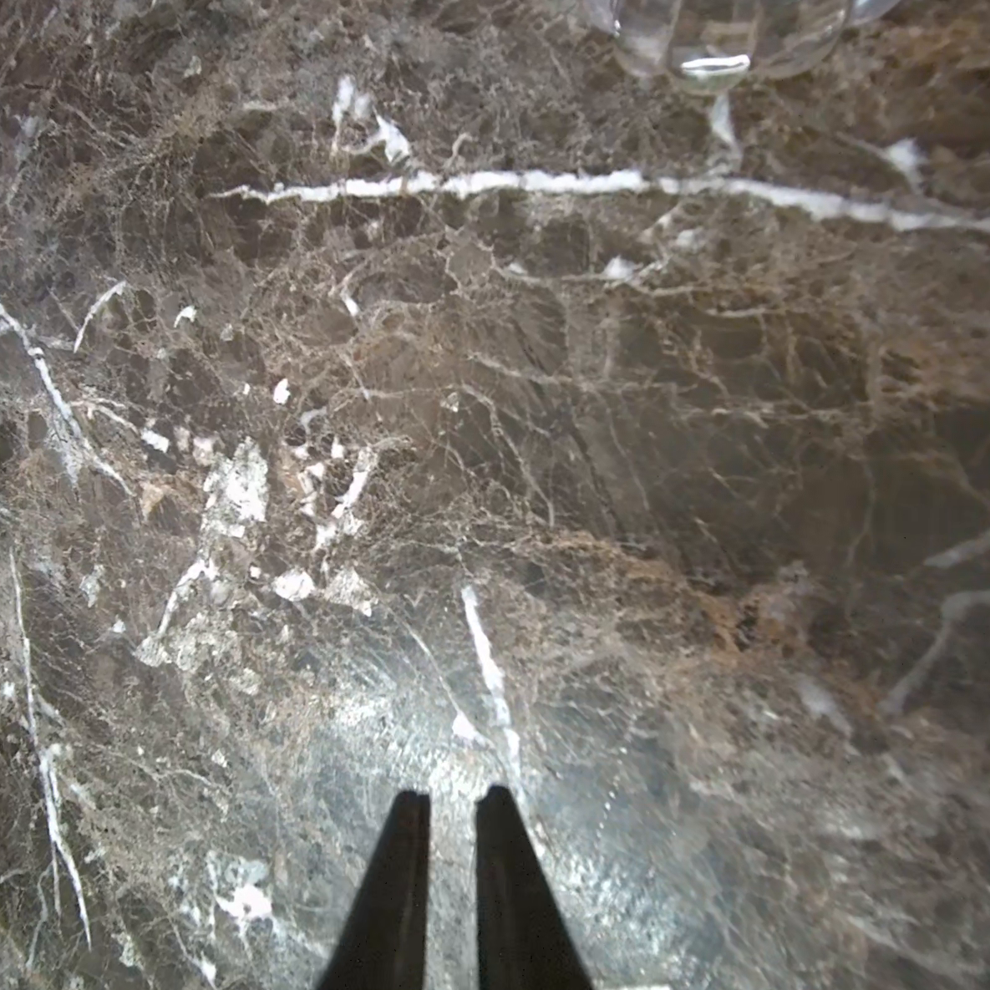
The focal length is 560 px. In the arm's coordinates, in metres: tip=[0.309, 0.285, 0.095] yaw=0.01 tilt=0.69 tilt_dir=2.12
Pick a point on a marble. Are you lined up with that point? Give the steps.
Marble: pixel (591, 444)
Spot straight below the gripper: (551, 712)
Offset right in the picture ≈ 0.014 m
Offset up in the picture ≈ 0.076 m
Picture right, in the arm's axes = (cos(yaw), sin(yaw)) = (cos(0.01), sin(0.01)) = (1.000, 0.010)
Picture up, in the arm's axes = (-sin(yaw), cos(yaw)) = (-0.010, 1.000)
Move = offset right * picture right + offset up * picture up = 0.014 * (1.000, 0.010) + 0.076 * (-0.010, 1.000) = (0.013, 0.076) m
Target = tip + move = (0.309, 0.285) + (0.013, 0.076) = (0.322, 0.361) m
Distance to move = sqrt(0.013^2 + 0.076^2) = 0.077 m
Lined up (within 0.02 m)? 0.077 >= 0.02, so no
